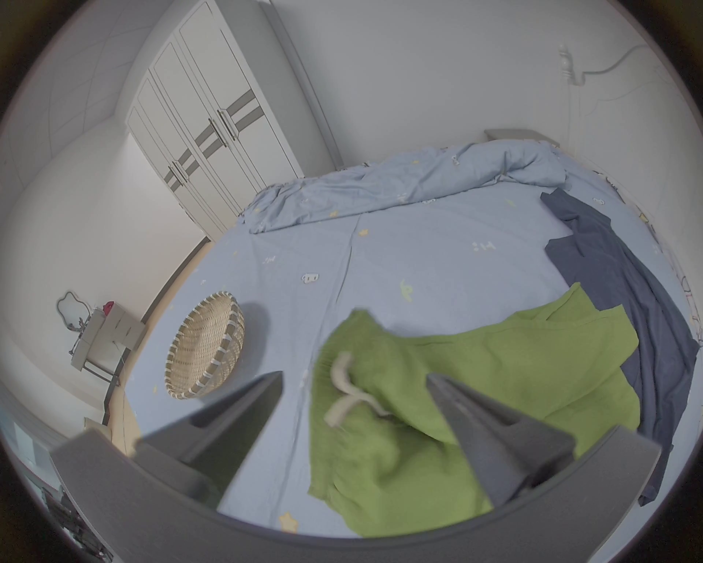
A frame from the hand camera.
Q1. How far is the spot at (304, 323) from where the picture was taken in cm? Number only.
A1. 38.6

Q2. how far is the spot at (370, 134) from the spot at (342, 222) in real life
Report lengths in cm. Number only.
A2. 111.7

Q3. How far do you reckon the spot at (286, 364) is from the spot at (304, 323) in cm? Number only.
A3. 9.2

